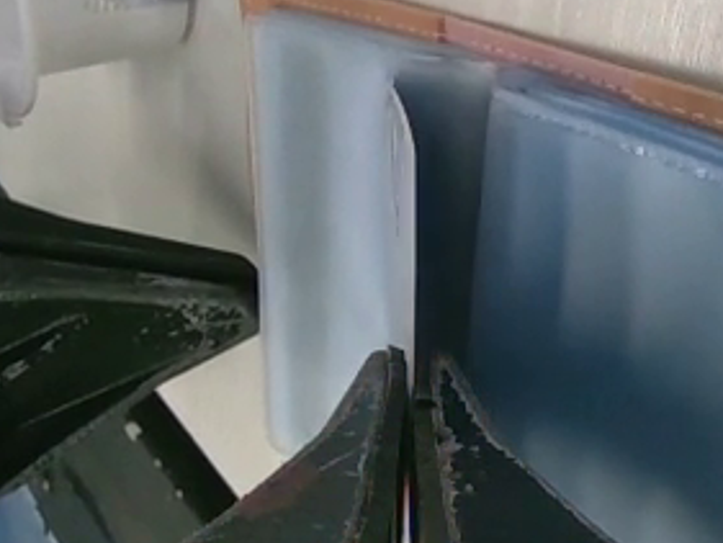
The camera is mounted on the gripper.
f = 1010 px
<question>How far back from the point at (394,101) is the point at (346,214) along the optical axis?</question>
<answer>2.8 centimeters.</answer>
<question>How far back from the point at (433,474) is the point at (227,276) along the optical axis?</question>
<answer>12.1 centimeters.</answer>
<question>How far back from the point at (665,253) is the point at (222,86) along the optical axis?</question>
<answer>10.8 centimeters.</answer>
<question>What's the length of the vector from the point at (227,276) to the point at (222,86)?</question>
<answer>4.4 centimeters.</answer>
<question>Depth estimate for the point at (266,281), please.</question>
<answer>20.7 centimeters.</answer>
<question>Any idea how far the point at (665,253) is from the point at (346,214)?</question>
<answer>7.2 centimeters.</answer>
